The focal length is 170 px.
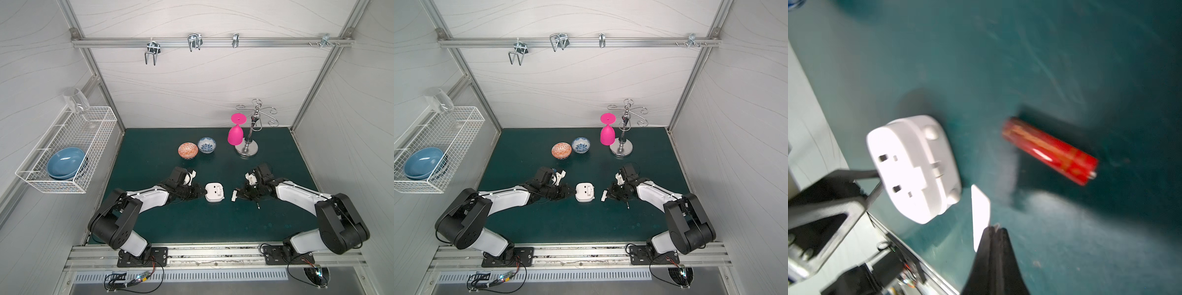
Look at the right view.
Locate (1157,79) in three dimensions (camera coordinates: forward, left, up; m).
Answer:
(0.061, -0.065, 0.024)

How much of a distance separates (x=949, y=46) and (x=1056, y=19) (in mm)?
74

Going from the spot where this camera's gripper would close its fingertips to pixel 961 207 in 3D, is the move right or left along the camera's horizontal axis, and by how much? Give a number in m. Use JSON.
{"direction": "left", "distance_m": 0.033}

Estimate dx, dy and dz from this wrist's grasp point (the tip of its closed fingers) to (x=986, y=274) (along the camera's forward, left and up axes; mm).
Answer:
(-32, 7, 5)

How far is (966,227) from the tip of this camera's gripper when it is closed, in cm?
10.3

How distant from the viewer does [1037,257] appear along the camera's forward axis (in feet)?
0.43

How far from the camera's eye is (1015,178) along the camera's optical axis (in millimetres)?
119

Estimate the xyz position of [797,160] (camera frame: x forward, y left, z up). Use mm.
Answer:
(500, 550, -36)

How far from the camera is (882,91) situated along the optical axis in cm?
20.6

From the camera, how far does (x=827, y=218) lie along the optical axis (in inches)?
6.93

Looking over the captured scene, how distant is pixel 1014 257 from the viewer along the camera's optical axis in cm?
7.1

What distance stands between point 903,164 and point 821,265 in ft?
0.47

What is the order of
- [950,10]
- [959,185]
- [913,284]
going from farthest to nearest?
[913,284] → [959,185] → [950,10]

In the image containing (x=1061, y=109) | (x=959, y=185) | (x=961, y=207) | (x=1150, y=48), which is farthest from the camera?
(x=961, y=207)

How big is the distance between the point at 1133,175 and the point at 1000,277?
72 mm

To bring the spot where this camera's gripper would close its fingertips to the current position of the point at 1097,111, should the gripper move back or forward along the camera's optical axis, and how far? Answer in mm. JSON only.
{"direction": "back", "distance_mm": 19}

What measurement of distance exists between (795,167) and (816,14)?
44.3 cm

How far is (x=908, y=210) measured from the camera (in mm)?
166

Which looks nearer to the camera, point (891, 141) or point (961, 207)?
point (891, 141)

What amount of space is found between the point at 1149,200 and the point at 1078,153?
1.48 inches

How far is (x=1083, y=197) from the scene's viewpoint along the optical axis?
9.3cm

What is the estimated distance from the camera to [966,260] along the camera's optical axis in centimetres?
21.5

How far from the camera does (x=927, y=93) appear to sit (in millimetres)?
151

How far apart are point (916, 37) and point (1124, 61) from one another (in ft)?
0.47

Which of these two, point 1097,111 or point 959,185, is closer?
point 1097,111

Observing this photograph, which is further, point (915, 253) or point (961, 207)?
point (915, 253)

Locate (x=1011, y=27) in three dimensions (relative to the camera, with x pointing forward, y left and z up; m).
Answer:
(0.088, -0.014, 0.060)
